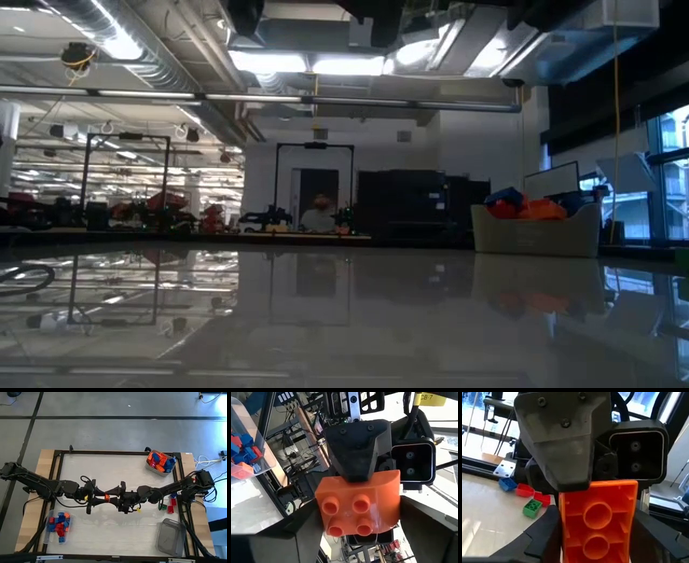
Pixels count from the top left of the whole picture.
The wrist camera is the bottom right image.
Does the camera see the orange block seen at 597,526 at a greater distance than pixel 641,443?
no
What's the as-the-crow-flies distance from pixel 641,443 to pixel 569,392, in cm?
8.2 centimetres
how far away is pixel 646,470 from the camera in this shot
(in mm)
187 millimetres
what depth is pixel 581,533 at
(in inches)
3.6 inches
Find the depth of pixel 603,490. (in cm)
8.9 centimetres
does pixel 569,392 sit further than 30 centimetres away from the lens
no
